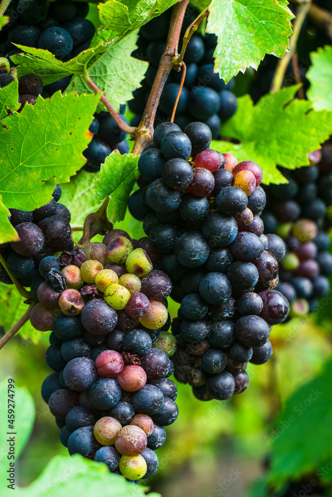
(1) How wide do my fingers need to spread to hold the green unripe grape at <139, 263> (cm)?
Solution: 1.2cm
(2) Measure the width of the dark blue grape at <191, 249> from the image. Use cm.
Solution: 1.5cm
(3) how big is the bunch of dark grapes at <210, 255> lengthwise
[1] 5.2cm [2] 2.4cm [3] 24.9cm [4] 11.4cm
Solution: 4
